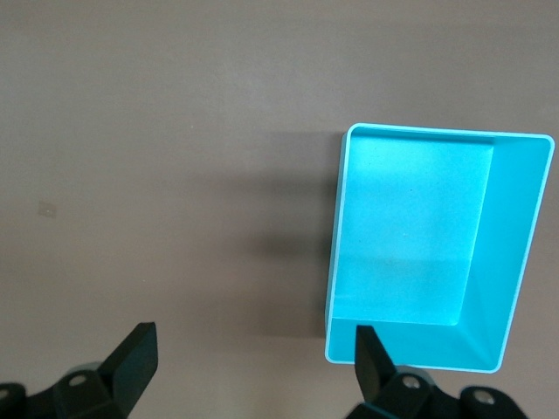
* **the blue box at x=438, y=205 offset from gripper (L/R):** Right by 10 in.
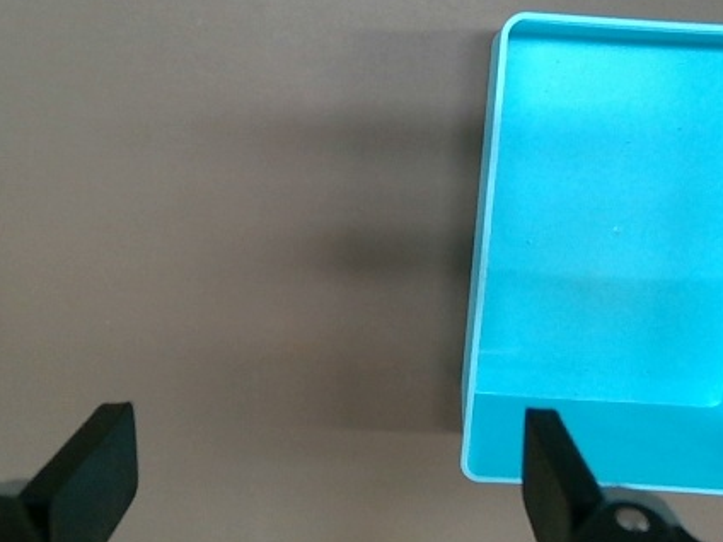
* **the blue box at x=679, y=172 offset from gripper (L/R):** Right by 10 in.
